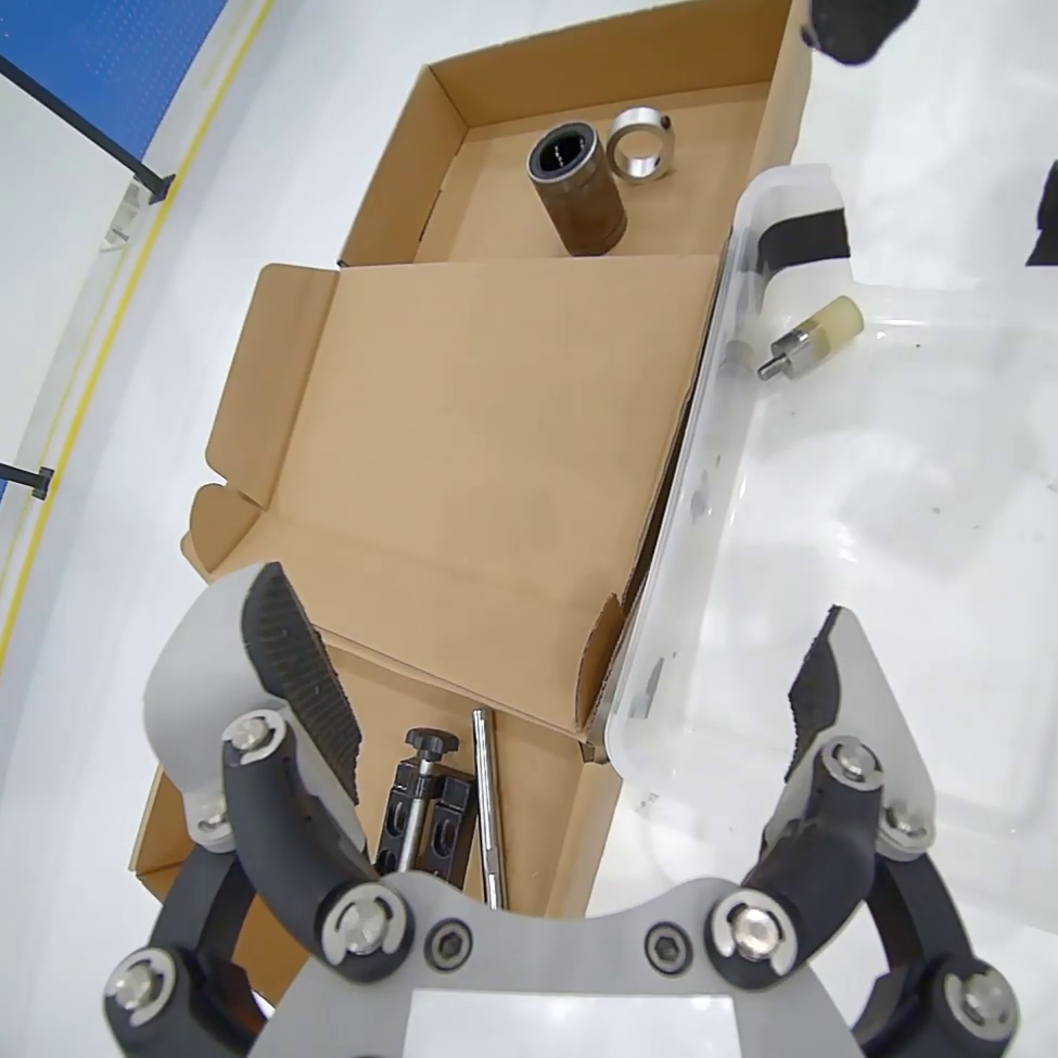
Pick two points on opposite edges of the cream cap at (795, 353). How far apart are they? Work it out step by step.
Actual span ≈ 6.3 cm
Endpoints: (761, 377), (858, 310)
Span in the image = √((858 - 761)² + (377 - 310)²) = 118 px
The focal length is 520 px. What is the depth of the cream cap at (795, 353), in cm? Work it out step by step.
Distance from the camera = focal length × actual span / span in the image = 520 × 6.3 / 118 = 27.8 cm
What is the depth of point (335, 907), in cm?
6.2
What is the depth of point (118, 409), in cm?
200.4
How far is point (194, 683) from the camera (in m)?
0.087
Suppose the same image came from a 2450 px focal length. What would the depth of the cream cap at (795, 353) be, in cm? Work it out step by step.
Distance from the camera = focal length × actual span / span in the image = 2450 × 6.3 / 118 = 130.8 cm
